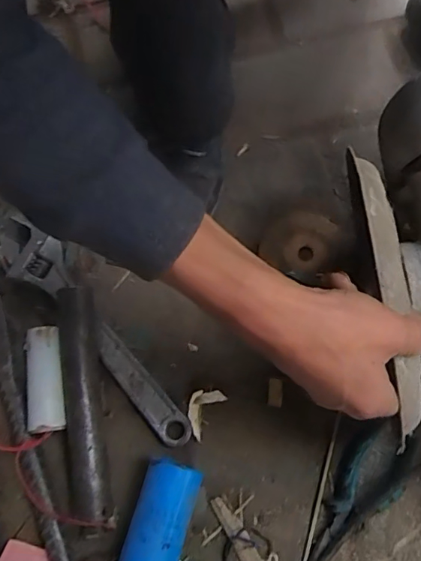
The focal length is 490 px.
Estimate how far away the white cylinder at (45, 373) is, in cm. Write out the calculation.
Endpoints: (43, 326), (46, 432)
Physical size: about 10.1 cm
Size in pixels = sqrt((46 - 43)^2 + (432 - 326)^2) = 106 px
Distance = focal length * physical size / size in pixels = 490 * 10.1 / 106 = 46.7 cm
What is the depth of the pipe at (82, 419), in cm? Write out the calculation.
Endpoints: (73, 287), (92, 522)
Physical size: about 22.1 cm
Size in pixels = sqrt((92 - 73)^2 + (522 - 287)^2) = 236 px
Distance = focal length * physical size / size in pixels = 490 * 22.1 / 236 = 45.9 cm
